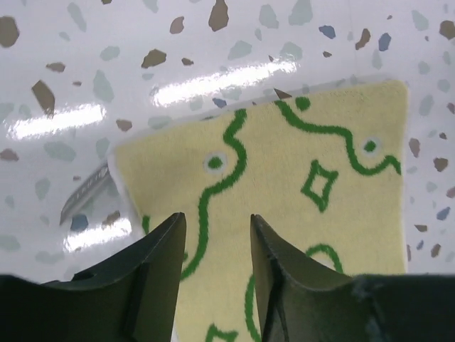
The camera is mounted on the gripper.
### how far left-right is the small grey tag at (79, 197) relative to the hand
Left 10.4cm

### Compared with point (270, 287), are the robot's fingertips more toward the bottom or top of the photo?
Top

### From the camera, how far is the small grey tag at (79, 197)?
20.4cm

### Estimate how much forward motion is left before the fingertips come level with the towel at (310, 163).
8.6cm

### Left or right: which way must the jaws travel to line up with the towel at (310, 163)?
Right

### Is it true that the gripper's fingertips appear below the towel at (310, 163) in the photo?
Yes

